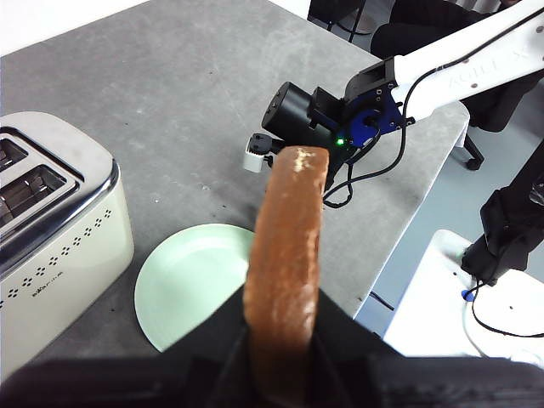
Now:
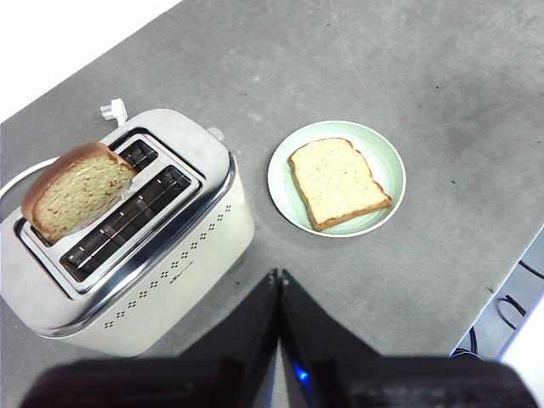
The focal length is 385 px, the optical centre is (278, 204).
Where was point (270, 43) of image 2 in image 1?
[154, 82]
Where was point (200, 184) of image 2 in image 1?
[76, 184]
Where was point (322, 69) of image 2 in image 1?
[205, 108]
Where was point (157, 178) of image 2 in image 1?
[25, 179]
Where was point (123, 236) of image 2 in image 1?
out of view
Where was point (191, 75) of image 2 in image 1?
[67, 102]
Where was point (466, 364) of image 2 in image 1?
on the gripper
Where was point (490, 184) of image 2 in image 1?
[353, 210]
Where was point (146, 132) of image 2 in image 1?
[15, 132]
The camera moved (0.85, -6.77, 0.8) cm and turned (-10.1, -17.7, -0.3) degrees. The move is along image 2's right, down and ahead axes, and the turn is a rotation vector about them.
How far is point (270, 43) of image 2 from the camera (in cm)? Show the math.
In image 1: (154, 82)
Lens distortion: small
Corrected for the turn = (154, 82) rotated by (10.1, 17.7, 0.3) degrees = (274, 10)
Parallax in y = 10 - 43 = -33 px
Pixels from centre = 10 - 204 = -194 px
Depth = (focal length · move down - pixels from centre · move ahead) / parallax = (385 · (-6.77) - (-194) · 0.8) / (-33) = (-2606.45 - (-155.2)) / (-33) = -2451.25 / (-33) = 74.3 cm
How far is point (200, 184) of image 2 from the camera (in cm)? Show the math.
In image 1: (76, 184)
Lens distortion: small
Corrected for the turn = (76, 184) rotated by (10.1, 17.7, 0.3) degrees = (208, 119)
Parallax in y = 119 - 184 = -65 px
Pixels from centre = 119 - 204 = -85 px
Depth = (focal length · move down - pixels from centre · move ahead) / parallax = (385 · (-6.77) - (-85) · 0.8) / (-65) = (-2606.45 - (-68)) / (-65) = -2538.45 / (-65) = 39.1 cm
